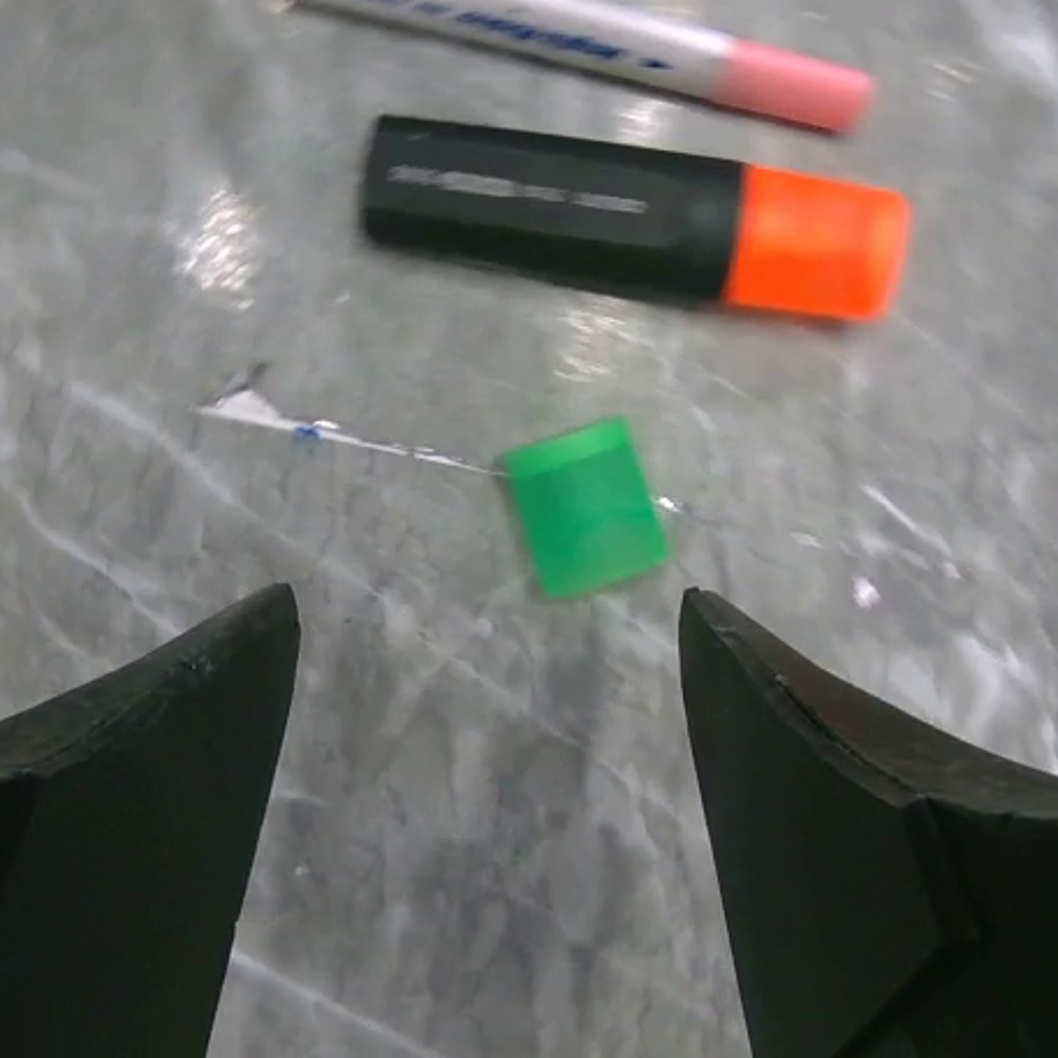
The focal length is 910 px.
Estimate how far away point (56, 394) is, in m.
0.181
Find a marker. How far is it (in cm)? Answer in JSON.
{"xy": [556, 21], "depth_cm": 17.6}
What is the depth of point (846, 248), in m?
0.177
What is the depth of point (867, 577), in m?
0.200
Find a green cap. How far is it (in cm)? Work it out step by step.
Position in the image: (593, 531)
Endpoints: (561, 436), (609, 581)
Span in the image = √((609 - 561)² + (581 - 436)²) = 153 px
True span ≈ 3.0 cm
Depth = focal length · true span / span in the image = 910 · 3.0 / 153 = 17.8 cm
